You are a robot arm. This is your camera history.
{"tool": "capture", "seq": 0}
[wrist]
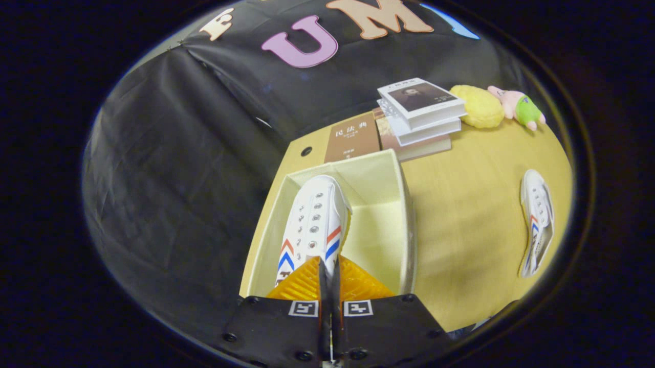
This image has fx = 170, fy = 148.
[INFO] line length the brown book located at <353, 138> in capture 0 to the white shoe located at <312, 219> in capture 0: 391 millimetres
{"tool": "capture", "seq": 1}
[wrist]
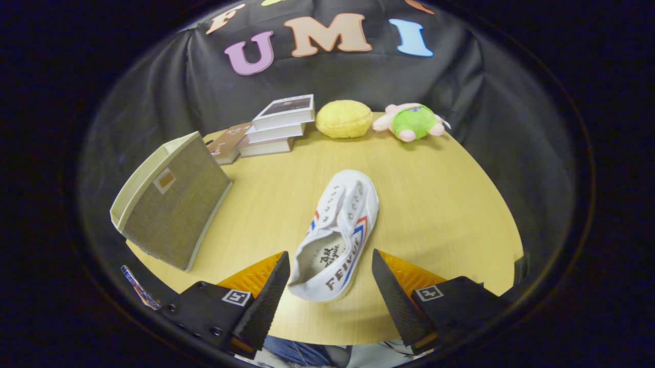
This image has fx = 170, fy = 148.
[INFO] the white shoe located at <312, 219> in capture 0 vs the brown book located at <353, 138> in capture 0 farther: The brown book
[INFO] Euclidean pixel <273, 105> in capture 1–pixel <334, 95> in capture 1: 361 millimetres
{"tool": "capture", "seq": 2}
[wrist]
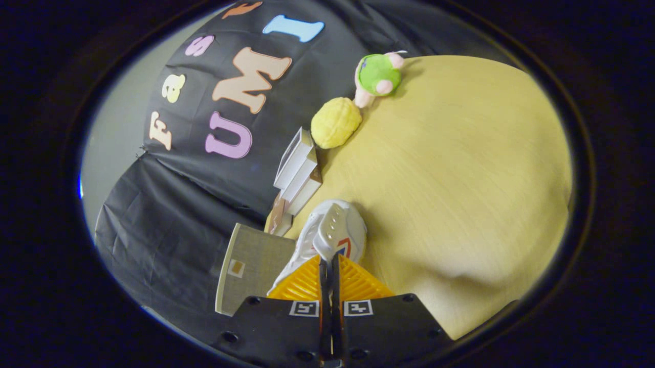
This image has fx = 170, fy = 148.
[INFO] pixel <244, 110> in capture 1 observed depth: 770 millimetres
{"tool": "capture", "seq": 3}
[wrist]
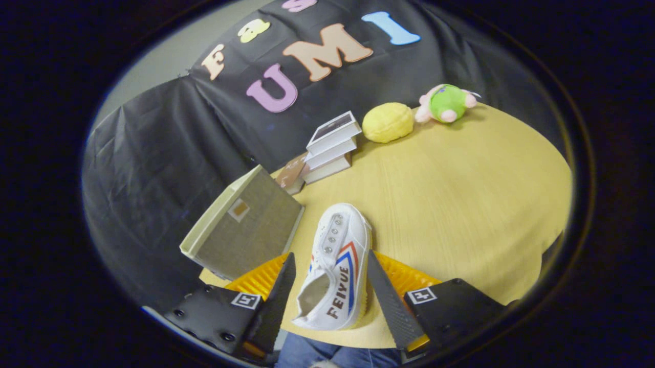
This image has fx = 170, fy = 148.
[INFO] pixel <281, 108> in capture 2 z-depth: 738 millimetres
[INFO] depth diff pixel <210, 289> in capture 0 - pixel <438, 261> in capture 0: 223 millimetres
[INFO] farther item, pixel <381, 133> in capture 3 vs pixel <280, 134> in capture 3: Pixel <280, 134> in capture 3
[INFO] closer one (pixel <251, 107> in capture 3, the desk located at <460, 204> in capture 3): The desk located at <460, 204> in capture 3
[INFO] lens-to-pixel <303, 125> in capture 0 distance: 856 millimetres
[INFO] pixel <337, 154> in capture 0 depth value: 471 millimetres
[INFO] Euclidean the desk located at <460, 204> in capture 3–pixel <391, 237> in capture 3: 122 millimetres
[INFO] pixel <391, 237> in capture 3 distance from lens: 229 millimetres
